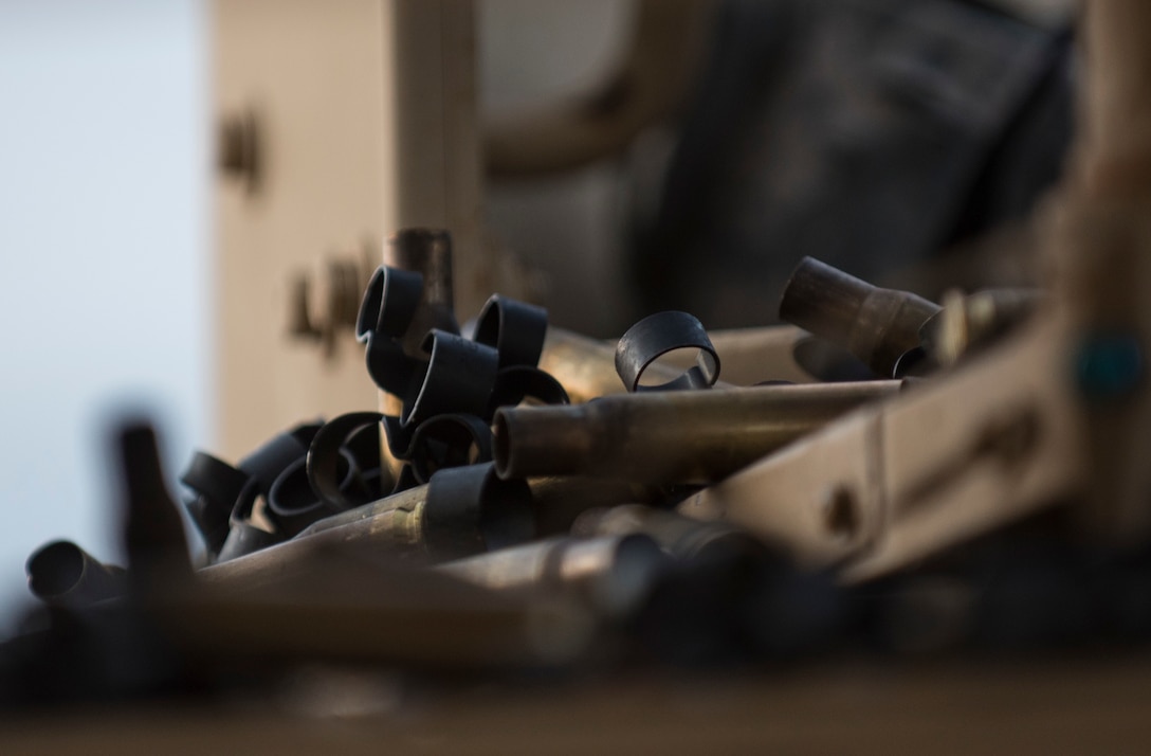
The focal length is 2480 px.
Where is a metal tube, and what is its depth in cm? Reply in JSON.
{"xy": [668, 432], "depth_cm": 48.4}
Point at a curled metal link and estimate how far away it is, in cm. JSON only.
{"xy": [389, 326], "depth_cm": 59.7}
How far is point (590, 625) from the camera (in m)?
0.388
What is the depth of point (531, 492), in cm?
51.3
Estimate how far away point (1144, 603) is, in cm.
37.1
